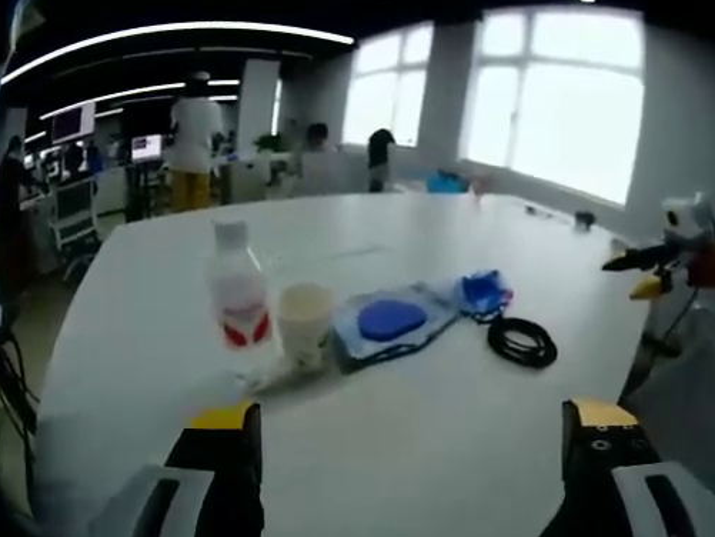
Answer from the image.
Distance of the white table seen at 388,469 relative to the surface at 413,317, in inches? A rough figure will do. 10 in
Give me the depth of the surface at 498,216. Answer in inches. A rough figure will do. 46 in
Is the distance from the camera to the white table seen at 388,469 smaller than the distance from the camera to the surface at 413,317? yes
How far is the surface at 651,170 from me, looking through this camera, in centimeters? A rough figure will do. 132 cm
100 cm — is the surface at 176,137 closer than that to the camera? no
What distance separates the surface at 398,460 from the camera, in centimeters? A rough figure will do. 23 cm
